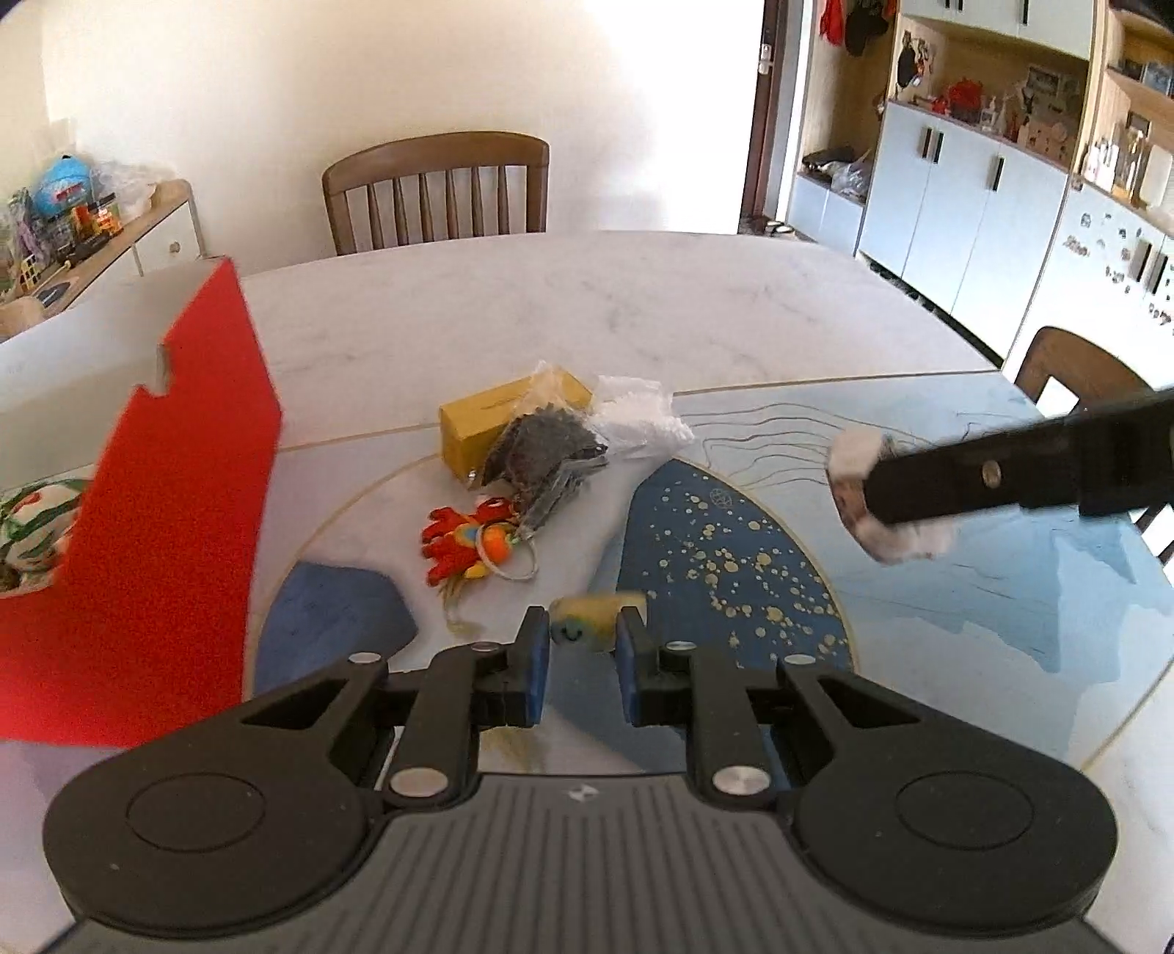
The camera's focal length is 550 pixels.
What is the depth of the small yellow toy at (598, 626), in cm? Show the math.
Real span ≈ 1.7 cm
Opposite edges: (597, 594), (599, 651)
Span in the image = √((599 − 597)² + (651 − 594)²) = 57 px
Depth = focal length × real span / span in the image = 550 × 1.7 / 57 = 16.4 cm
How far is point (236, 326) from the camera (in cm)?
23.2
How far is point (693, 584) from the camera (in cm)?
22.9
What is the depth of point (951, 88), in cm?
157.6
